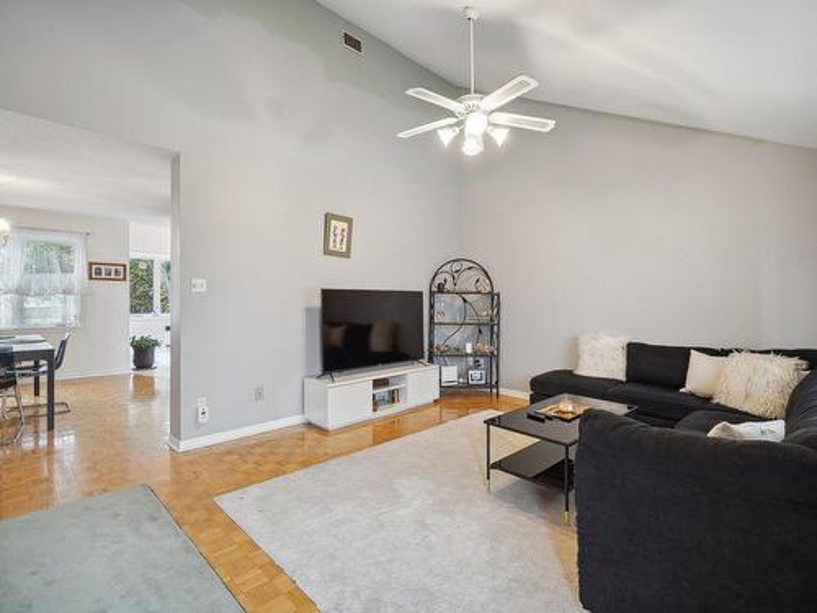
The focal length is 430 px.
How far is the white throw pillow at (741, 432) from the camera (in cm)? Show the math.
Endpoints: (708, 431), (785, 431)
Physical size: about 29.4 cm
Size in the image = 785 - 708 = 77 px
Depth = focal length * physical size / size in the image = 430 * 29.4 / 77 = 164.2 cm
